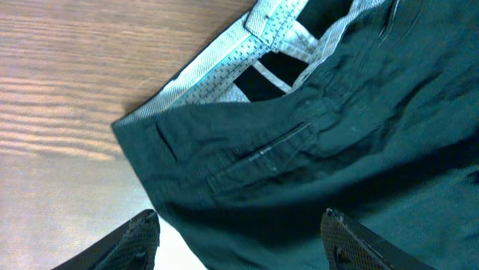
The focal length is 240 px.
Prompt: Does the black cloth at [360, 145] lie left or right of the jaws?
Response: right

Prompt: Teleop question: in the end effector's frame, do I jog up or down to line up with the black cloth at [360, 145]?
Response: down

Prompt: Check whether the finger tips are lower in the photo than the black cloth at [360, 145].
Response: yes

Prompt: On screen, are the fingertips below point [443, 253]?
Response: no

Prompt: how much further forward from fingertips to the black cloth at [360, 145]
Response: 0.176 meters

